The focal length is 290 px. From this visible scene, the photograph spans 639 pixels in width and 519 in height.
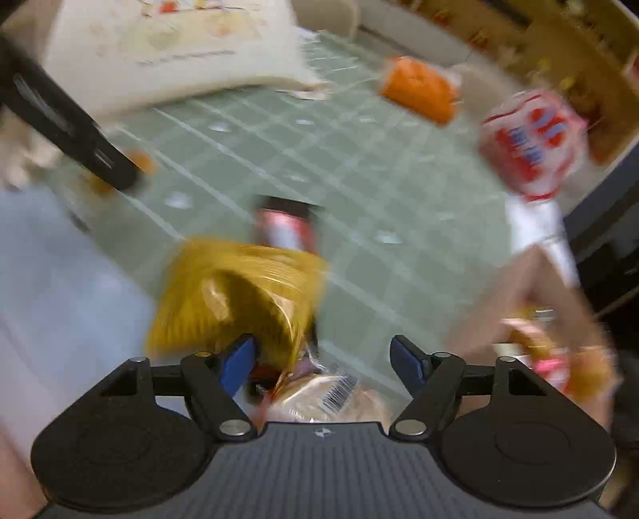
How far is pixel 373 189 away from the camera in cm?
30.1

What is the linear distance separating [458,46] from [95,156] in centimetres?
143.7

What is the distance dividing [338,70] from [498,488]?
0.615 meters

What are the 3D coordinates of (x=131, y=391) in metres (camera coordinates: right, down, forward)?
(-0.057, 0.036, 0.070)

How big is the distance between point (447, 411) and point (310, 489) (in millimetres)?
40

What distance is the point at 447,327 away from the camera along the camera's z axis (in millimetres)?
240

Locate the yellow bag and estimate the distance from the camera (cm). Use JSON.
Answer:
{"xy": [236, 291], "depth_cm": 13.2}

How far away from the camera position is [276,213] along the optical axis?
0.224m

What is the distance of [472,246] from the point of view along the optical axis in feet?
1.046

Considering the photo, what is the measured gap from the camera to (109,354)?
139 mm

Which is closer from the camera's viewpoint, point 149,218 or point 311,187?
point 149,218

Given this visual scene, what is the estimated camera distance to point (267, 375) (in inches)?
5.31

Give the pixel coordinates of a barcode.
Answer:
(331,395)

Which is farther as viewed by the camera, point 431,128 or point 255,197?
point 431,128

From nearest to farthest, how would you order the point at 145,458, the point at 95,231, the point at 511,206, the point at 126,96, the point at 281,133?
the point at 145,458 → the point at 95,231 → the point at 126,96 → the point at 281,133 → the point at 511,206

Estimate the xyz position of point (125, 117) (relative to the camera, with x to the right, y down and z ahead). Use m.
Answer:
(-0.203, -0.157, 0.228)

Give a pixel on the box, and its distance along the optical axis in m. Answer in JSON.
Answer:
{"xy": [531, 303], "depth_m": 0.270}

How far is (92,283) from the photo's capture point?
0.503ft

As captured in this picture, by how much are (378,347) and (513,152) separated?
1.657 ft

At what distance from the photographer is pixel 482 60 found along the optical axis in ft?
3.022
